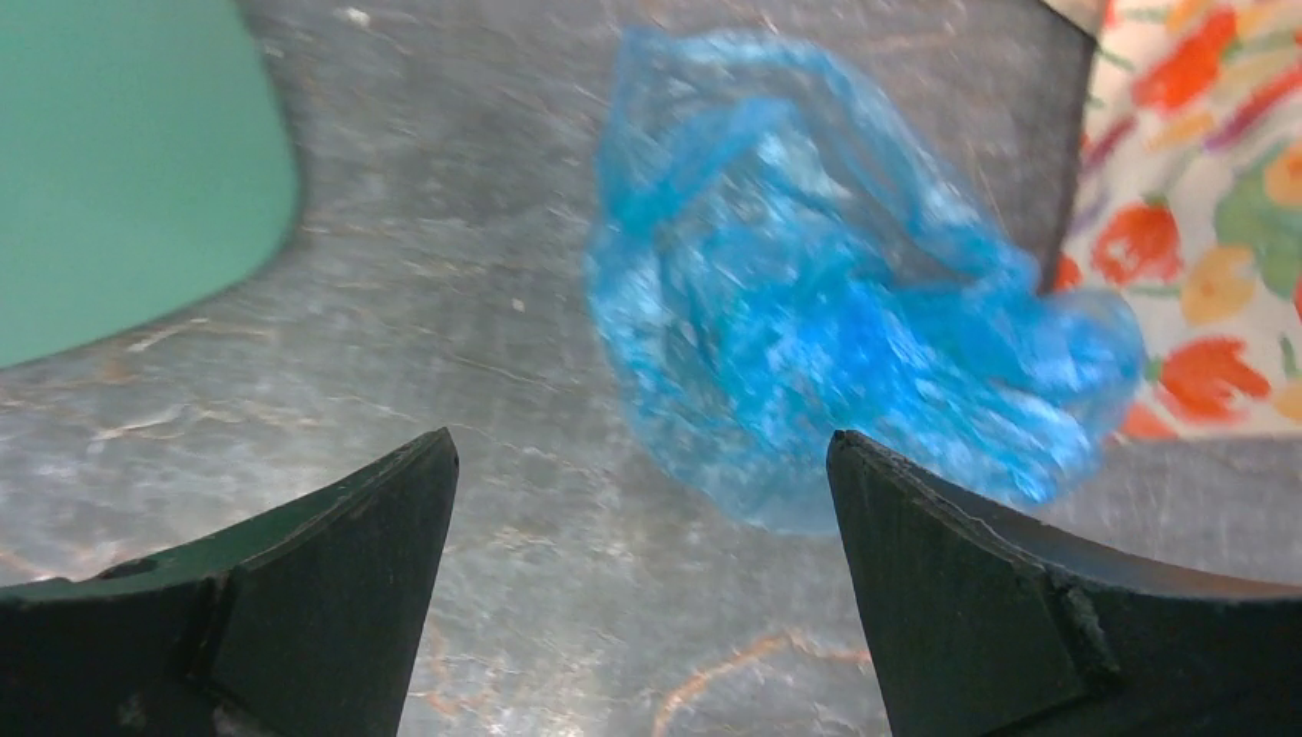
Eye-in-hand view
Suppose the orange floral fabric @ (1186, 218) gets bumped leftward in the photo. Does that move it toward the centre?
yes
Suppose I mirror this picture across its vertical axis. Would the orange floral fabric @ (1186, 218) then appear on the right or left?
left
